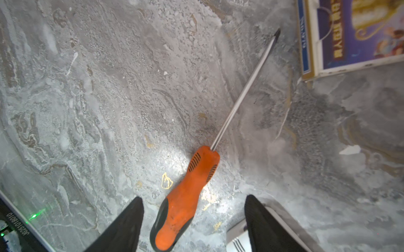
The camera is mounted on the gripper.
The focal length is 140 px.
**Fingertips: closer than 3.8 cm to the screwdriver seen at (189,185)?
[A] No [B] Yes**
B

